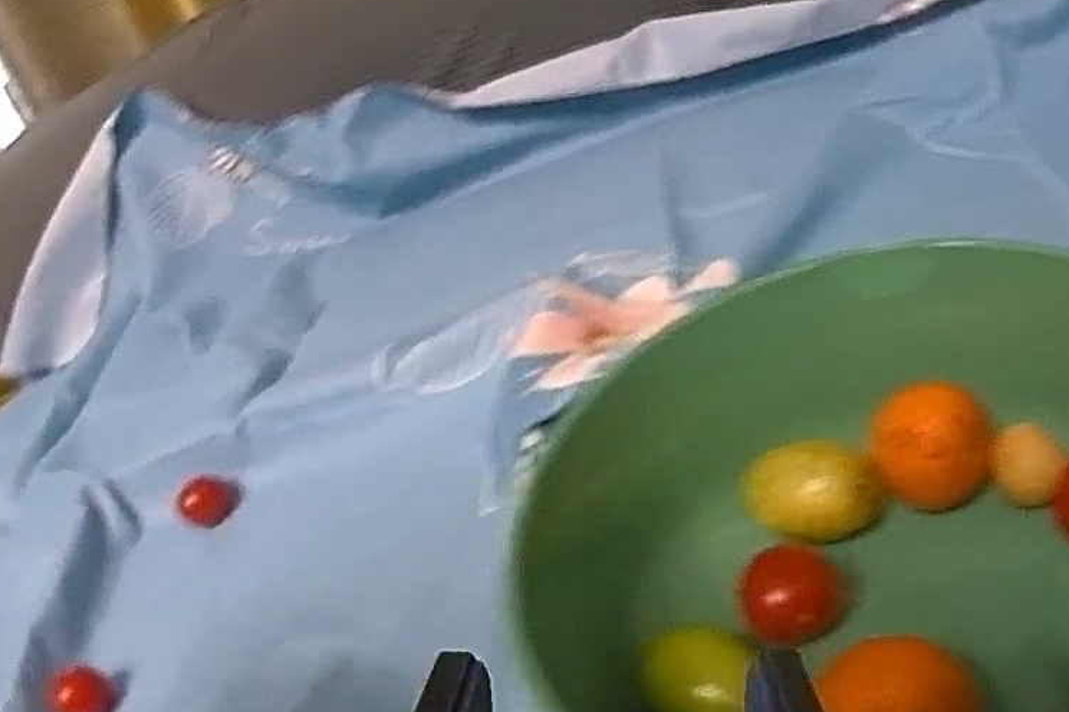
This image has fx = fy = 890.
<question>Which vertical edge of the frame is the closest one to the red tomato near (792, 592), left or right?</question>
<answer>Right</answer>
<question>A crop window starts centred on the image; to bring it closer to the red tomato near (792, 592), should it slide right or left?</question>
<answer>Right</answer>
